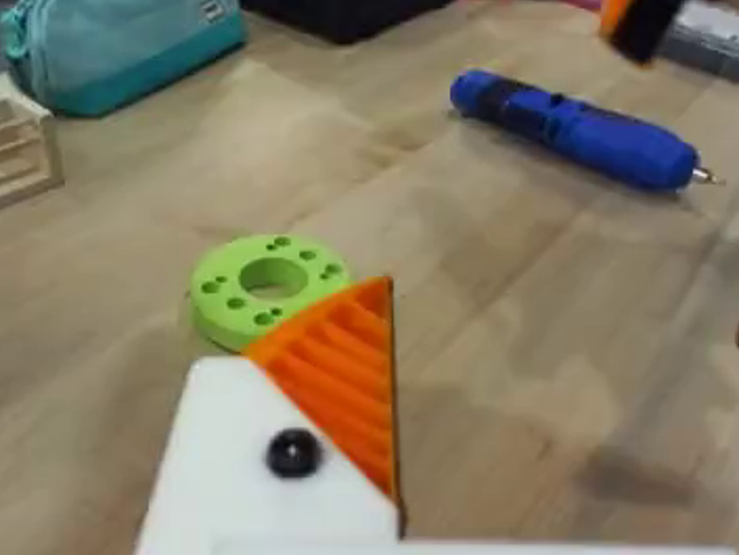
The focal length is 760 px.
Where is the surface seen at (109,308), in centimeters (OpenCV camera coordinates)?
(-14.1, 1.7, 41.9)

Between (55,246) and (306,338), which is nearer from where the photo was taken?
(306,338)

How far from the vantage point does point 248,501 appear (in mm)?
118

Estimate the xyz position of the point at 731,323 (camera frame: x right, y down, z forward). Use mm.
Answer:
(221, 28, 458)

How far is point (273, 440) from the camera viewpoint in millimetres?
131

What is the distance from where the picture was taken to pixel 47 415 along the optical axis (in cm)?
35.7

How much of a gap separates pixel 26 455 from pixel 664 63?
0.708m

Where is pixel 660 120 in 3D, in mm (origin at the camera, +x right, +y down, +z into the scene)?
(263, -142, 678)

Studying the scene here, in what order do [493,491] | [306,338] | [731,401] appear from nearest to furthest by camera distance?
[306,338], [493,491], [731,401]

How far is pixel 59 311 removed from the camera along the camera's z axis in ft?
1.358

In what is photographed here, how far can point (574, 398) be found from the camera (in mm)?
395

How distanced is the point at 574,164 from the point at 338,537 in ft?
1.743

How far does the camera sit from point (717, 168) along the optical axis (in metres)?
0.615

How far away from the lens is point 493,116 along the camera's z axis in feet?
2.028

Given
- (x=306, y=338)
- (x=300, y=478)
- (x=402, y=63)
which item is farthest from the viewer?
(x=402, y=63)

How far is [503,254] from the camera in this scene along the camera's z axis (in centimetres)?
49.2

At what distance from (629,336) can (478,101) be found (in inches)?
10.33

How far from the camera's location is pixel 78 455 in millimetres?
341

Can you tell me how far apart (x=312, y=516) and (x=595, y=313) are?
14.47 inches

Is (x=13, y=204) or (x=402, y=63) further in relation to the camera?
(x=402, y=63)

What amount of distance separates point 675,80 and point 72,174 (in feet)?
1.876

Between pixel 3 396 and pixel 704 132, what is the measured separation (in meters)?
0.588

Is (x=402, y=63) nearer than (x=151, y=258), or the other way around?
(x=151, y=258)
